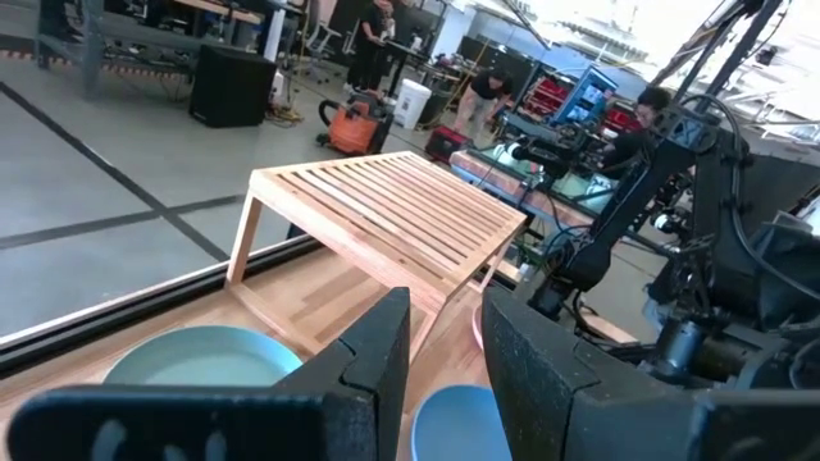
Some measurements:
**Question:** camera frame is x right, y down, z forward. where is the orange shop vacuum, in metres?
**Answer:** [-0.506, -0.845, 3.594]

